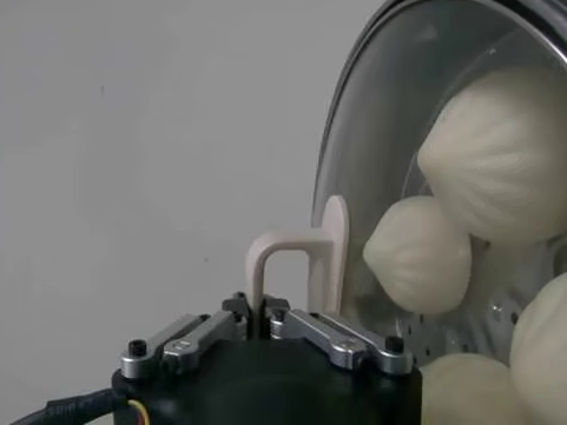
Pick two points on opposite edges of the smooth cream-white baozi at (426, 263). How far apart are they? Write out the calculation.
True size: about 6.9 cm
Edges: (383, 215), (460, 301)
Apparent size = sqrt((460 - 383)^2 + (301 - 215)^2) = 115 px
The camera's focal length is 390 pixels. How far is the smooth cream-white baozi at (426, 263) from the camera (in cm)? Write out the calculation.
Depth = focal length * true size / apparent size = 390 * 6.9 / 115 = 23.4 cm
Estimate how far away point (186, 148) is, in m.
0.515
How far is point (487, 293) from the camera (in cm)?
22.4
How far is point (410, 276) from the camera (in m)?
0.236
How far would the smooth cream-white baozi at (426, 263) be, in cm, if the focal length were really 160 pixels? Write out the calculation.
Depth = focal length * true size / apparent size = 160 * 6.9 / 115 = 9.6 cm
